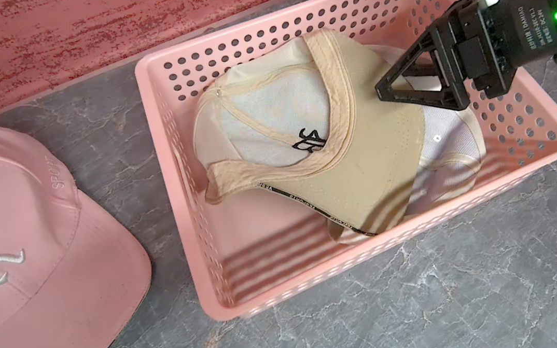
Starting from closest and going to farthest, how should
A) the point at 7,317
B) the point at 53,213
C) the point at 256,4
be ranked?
the point at 7,317 → the point at 53,213 → the point at 256,4

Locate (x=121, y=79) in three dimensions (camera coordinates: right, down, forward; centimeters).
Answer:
(-19.9, -11.3, 45.6)

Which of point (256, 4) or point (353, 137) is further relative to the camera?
point (256, 4)

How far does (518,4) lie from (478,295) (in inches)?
9.11

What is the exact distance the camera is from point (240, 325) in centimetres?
31.8

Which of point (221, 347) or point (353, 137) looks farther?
point (353, 137)

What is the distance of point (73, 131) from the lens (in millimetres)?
424

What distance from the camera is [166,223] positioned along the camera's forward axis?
1.198 feet

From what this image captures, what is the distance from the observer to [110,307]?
0.299m

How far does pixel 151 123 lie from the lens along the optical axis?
0.320 metres

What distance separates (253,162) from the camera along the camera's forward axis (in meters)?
0.364

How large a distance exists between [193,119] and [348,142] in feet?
0.583

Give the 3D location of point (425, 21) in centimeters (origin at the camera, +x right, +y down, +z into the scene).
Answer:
(17.6, -17.2, 41.2)

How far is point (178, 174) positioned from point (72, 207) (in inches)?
5.22

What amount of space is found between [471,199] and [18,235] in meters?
0.365

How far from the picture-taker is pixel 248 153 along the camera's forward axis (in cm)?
37.0

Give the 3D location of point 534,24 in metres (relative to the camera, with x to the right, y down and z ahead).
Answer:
(0.183, -0.100, 0.242)

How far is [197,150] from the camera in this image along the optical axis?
367 millimetres

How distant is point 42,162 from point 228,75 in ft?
0.676

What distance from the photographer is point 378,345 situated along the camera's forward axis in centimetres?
30.3

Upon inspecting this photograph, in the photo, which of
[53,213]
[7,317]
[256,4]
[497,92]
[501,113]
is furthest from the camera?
[256,4]

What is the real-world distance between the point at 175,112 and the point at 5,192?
17.2 centimetres
